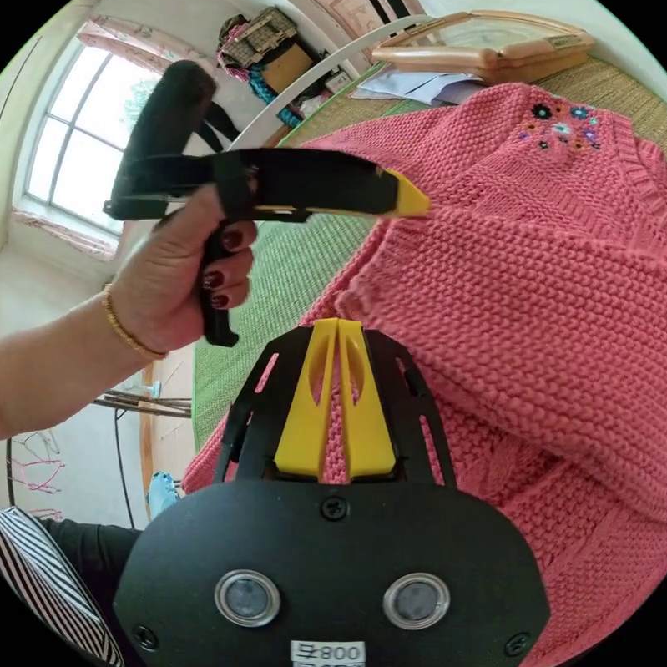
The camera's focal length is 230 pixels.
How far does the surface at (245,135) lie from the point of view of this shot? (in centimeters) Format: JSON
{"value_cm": 46.5}
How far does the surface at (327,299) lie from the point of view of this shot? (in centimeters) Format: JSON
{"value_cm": 20.5}
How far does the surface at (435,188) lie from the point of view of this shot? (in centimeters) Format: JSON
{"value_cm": 17.9}
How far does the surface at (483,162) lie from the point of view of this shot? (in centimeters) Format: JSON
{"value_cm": 15.5}
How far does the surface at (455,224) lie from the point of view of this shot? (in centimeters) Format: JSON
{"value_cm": 15.3}
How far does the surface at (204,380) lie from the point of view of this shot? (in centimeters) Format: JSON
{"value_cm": 36.0}
